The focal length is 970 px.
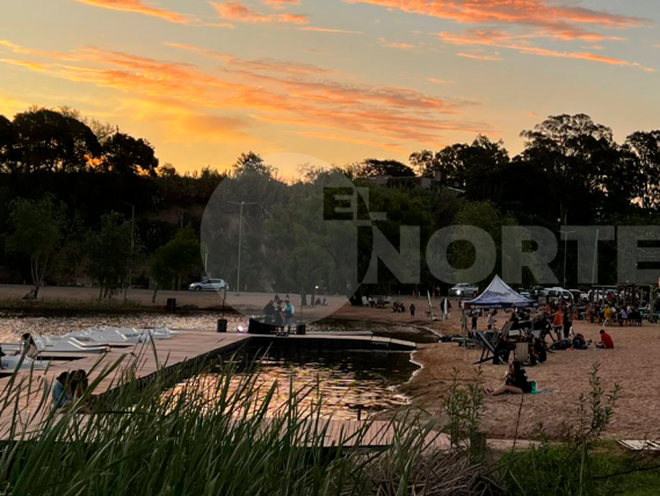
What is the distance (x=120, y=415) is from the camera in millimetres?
4615

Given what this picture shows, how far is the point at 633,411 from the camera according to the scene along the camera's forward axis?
13840 mm

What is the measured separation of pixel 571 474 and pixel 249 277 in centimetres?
5584

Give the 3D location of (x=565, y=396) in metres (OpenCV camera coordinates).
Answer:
(4.06, 2.57, 16.41)

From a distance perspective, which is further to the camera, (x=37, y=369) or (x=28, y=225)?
(x=28, y=225)

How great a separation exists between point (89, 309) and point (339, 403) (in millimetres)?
36935

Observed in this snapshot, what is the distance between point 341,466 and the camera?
4860mm

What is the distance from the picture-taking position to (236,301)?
63.4m

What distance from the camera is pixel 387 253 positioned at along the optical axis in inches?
2415

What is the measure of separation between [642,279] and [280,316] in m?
40.8

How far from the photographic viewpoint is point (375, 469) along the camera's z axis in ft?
17.7

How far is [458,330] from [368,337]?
18.7ft

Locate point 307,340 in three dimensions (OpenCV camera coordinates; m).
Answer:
(-0.75, 3.30, 34.72)

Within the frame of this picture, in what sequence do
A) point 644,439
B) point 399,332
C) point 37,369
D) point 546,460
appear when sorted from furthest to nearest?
point 399,332 → point 37,369 → point 644,439 → point 546,460

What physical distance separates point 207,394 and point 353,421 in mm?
5782

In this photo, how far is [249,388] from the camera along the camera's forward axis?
5136 mm

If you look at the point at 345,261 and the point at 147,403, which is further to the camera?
the point at 345,261

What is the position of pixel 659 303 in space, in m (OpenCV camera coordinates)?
(16.56, 2.82, 47.35)

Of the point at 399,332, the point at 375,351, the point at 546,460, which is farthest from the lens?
the point at 399,332

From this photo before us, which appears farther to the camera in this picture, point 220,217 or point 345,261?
point 220,217

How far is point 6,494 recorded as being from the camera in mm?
4010

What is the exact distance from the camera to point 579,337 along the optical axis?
90.0 ft

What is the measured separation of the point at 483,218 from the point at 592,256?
35.1ft
